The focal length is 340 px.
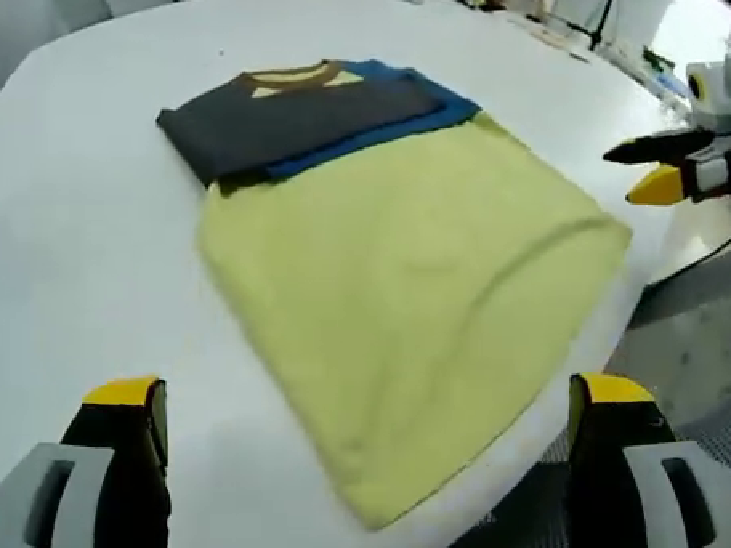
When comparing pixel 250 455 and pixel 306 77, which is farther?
pixel 306 77

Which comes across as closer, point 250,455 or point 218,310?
point 250,455

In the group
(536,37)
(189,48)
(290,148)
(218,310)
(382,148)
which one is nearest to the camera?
(218,310)

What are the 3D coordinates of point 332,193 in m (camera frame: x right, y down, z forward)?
(-0.025, -0.061, 0.253)

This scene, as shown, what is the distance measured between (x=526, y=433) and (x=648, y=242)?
0.968 ft

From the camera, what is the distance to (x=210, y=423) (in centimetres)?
14.9

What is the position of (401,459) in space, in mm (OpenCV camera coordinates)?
(18, 95, 155)

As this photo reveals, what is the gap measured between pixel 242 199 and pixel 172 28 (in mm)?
582

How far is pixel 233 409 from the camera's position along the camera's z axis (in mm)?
156

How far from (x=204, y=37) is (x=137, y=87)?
208 mm

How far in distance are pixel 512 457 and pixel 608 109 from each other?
783 millimetres

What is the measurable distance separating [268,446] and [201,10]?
89.7cm

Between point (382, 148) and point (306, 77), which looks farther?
point (306, 77)

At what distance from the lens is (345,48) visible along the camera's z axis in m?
0.454

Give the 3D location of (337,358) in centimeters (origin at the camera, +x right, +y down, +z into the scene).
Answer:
(-1.5, 4.6, 18.1)

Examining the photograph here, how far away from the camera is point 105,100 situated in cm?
29.7

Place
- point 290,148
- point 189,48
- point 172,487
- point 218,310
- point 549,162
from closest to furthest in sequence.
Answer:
1. point 172,487
2. point 218,310
3. point 290,148
4. point 549,162
5. point 189,48

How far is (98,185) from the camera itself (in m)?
0.221

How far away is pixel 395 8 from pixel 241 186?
0.860 meters

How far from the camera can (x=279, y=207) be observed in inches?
9.27

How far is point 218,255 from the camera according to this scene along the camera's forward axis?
20.3 cm

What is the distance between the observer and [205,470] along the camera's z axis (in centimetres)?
13.5

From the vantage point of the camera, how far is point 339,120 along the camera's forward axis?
0.306m
